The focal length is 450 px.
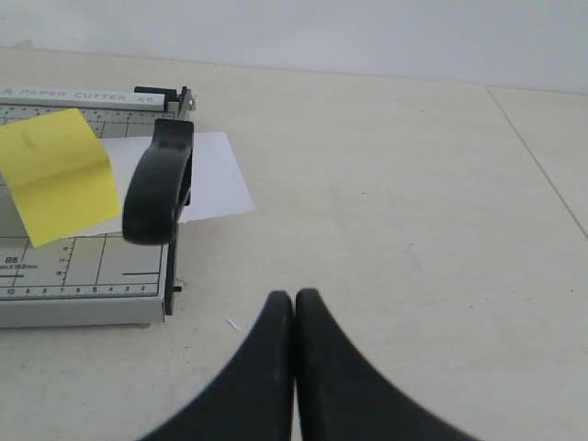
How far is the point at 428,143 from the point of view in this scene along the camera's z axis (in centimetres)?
54.9

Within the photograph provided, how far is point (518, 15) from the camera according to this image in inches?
22.82

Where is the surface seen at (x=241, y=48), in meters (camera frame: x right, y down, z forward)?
(-0.066, -0.195, 0.584)

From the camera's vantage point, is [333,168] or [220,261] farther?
[333,168]

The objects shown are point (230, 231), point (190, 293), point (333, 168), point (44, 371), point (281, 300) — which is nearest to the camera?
point (281, 300)

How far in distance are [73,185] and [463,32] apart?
0.512m

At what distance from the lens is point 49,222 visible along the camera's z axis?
0.308 m

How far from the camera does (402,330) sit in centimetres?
36.2

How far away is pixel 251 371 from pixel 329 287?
1.003ft

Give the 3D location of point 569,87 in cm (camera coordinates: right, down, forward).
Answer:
(41.0, -16.6, 67.7)

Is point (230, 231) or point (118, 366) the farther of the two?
point (230, 231)

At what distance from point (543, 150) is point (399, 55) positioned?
22.1 cm

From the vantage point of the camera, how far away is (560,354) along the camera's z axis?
370 mm

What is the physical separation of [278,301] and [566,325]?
1.241 ft

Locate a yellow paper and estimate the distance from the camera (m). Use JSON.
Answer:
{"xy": [58, 175], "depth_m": 0.288}

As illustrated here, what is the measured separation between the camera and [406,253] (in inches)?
16.50

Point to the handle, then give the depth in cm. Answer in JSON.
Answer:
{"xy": [158, 184], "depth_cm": 17.2}

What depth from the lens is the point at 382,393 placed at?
72mm

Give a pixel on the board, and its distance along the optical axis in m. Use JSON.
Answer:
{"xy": [84, 277], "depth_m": 0.308}

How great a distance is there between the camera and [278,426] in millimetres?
63
